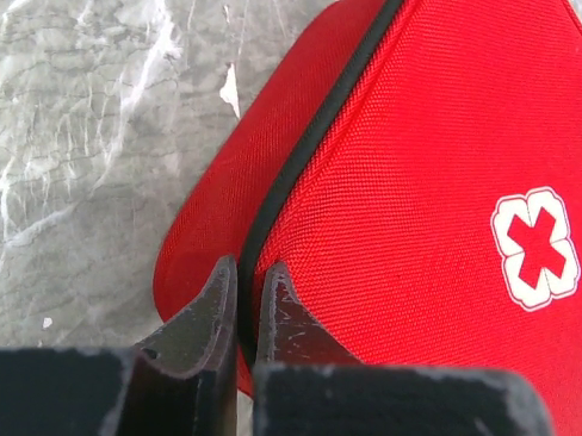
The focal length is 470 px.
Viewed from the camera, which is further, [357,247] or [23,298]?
[23,298]

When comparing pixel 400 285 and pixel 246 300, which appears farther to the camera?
pixel 400 285

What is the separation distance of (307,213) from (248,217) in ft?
0.075

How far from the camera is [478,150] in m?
0.196

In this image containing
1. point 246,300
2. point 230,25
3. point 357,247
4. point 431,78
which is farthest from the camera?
point 230,25

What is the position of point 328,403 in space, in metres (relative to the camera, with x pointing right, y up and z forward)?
(0.003, -0.013, 0.032)

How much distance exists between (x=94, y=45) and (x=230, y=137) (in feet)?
0.234

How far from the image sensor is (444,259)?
0.604ft

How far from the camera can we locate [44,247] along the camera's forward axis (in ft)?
0.614

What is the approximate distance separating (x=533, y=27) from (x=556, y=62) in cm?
2.3

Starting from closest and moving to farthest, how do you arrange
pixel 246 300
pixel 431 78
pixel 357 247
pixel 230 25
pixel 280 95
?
pixel 246 300
pixel 357 247
pixel 431 78
pixel 280 95
pixel 230 25

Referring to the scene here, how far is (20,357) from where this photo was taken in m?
0.034

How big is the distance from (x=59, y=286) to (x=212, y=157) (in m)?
0.091

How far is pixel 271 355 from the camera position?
77mm

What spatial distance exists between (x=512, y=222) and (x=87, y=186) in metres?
0.186

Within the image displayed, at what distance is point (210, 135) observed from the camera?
22.9 centimetres

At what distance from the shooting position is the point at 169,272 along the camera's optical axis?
0.195 m

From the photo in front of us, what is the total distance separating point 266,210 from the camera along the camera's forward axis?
0.147 metres

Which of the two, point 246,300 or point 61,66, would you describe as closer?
point 246,300

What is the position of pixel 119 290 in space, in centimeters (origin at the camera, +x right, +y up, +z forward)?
(-7.6, -3.2, 20.4)

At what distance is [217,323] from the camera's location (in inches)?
3.64

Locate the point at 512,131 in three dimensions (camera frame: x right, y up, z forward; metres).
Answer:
(0.098, 0.038, 0.208)

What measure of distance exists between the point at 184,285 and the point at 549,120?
0.184 meters
